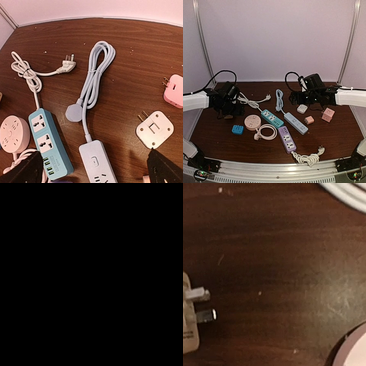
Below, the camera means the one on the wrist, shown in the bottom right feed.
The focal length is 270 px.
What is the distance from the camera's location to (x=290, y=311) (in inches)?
7.83

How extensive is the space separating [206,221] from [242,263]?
46mm

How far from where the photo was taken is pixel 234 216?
0.698 feet

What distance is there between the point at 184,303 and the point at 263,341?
62mm

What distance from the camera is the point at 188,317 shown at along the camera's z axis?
0.589 feet

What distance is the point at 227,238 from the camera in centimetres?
21.0

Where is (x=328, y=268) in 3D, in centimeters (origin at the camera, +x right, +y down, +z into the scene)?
(4.1, -0.5, 20.4)

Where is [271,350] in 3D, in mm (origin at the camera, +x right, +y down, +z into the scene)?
(-3, 55, 194)

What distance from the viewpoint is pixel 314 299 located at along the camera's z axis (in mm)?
200

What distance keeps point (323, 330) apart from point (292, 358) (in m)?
0.031

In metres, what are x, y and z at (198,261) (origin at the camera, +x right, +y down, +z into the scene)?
(-0.058, -0.010, 0.207)

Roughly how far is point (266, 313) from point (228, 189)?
0.104 meters

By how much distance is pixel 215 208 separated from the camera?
0.214 meters

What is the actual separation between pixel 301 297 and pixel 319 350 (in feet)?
0.133

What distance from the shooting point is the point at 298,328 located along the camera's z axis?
7.74 inches

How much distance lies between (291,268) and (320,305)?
35 mm

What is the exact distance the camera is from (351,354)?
164 mm

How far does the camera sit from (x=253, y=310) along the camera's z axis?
0.200m
